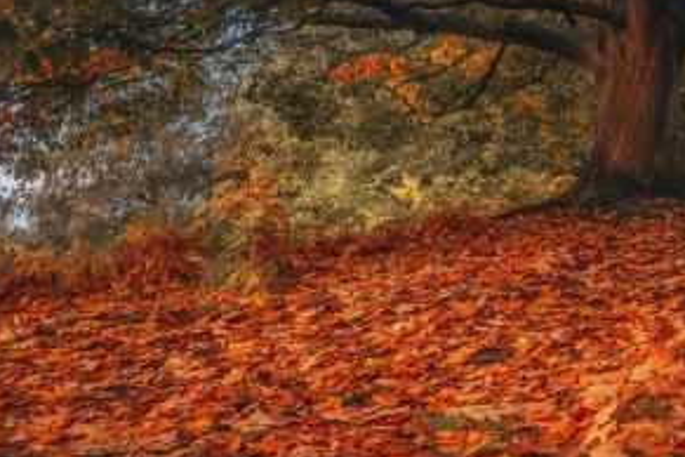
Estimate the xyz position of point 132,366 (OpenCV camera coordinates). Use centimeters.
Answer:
(-123, 82, 534)

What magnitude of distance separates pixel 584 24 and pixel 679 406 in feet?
29.0

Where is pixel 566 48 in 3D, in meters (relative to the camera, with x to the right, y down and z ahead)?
(2.66, -2.14, 9.89)

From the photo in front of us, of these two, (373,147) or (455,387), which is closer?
(455,387)

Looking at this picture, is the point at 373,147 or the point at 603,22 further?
the point at 373,147

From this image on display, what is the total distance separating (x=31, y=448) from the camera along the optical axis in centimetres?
366

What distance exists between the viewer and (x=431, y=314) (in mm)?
5512

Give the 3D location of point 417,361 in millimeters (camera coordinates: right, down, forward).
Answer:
(405, 703, 4525)

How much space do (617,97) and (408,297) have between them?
462 centimetres

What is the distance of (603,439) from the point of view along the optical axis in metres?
2.66

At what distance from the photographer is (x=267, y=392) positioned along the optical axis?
14.3 ft

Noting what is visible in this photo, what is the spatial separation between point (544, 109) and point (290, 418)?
10.7 metres

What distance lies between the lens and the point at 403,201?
11440mm

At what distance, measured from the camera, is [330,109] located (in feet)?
36.5

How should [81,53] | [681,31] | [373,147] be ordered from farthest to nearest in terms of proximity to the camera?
[373,147], [681,31], [81,53]

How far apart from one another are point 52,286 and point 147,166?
1150 centimetres

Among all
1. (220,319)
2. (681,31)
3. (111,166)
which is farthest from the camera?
(111,166)

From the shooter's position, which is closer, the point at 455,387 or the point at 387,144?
the point at 455,387

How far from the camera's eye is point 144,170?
1976 cm

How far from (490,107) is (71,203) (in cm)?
1018

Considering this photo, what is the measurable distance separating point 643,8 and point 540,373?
636 cm

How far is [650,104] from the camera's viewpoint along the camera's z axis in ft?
30.0

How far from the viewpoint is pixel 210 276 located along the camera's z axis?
752 cm
